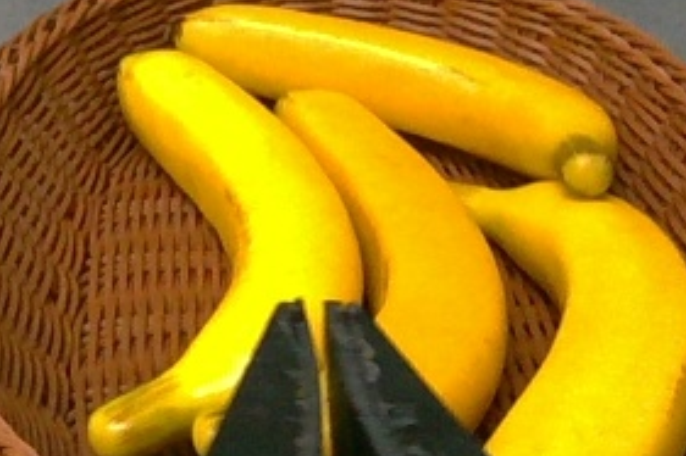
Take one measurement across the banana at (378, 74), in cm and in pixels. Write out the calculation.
Physical span ~ 17.5 cm
Opposite edges: (189, 16), (616, 148)
Apparent span = sqrt((616 - 189)**2 + (148 - 16)**2) = 447 px
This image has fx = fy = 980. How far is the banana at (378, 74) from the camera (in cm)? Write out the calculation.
Distance = focal length * physical span / apparent span = 980 * 17.5 / 447 = 38.4 cm
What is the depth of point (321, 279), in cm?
27.7
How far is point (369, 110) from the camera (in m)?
0.395
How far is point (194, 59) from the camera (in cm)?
38.0
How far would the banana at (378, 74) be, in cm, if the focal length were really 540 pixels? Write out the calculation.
Distance = focal length * physical span / apparent span = 540 * 17.5 / 447 = 21.1 cm
